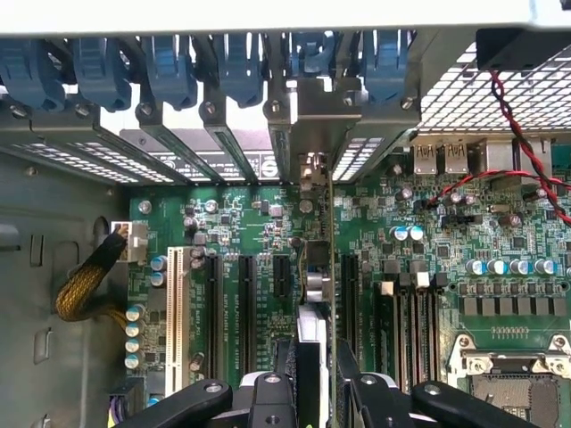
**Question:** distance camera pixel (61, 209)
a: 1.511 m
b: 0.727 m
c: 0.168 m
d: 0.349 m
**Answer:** c: 0.168 m

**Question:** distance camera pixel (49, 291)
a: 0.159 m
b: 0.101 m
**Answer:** a: 0.159 m

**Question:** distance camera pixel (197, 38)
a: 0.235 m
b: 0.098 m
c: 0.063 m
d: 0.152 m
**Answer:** b: 0.098 m

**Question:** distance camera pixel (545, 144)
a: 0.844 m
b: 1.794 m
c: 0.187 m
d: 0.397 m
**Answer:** c: 0.187 m

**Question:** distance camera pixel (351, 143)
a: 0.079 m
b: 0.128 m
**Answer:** b: 0.128 m

